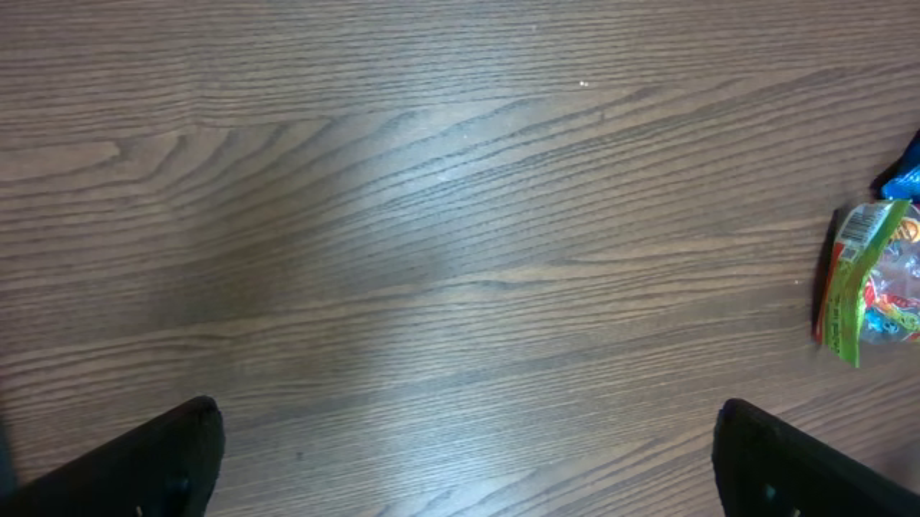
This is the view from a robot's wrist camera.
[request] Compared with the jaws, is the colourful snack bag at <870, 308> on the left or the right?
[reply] right
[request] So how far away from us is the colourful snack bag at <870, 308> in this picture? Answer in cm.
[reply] roughly 38.1 cm
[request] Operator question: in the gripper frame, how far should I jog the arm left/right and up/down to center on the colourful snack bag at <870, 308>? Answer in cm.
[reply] right: 33.7 cm, down: 13.1 cm
